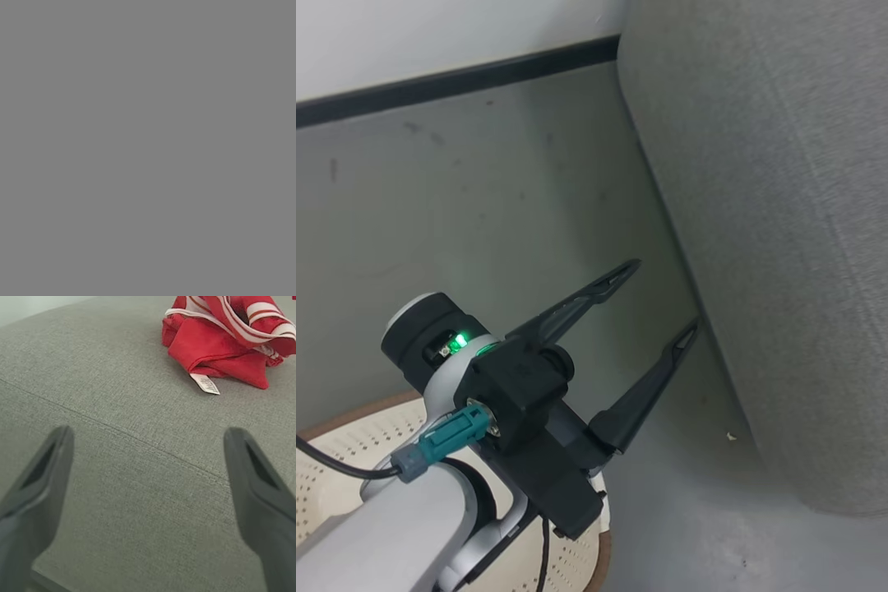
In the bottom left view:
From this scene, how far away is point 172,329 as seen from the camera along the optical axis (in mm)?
442

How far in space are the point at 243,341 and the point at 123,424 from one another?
161 mm

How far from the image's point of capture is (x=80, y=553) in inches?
16.21

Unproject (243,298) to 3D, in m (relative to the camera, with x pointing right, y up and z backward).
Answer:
(0.104, 0.158, -0.395)

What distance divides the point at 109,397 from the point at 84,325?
161 millimetres

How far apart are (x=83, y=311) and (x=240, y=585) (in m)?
0.421

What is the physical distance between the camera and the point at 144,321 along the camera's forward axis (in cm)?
53.0

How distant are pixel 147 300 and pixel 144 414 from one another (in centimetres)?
35.5

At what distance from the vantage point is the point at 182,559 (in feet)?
1.182

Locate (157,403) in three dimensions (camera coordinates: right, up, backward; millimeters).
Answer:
(10, 41, -380)

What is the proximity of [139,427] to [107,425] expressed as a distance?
0.031m

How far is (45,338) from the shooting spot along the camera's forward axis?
443mm

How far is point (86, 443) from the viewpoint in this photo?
367 mm

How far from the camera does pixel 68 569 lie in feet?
1.423

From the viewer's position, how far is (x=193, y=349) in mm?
403

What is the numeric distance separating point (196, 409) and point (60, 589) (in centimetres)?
29.2

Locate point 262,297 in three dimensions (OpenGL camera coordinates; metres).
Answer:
(0.122, 0.156, -0.387)

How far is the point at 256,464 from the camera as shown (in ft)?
0.355
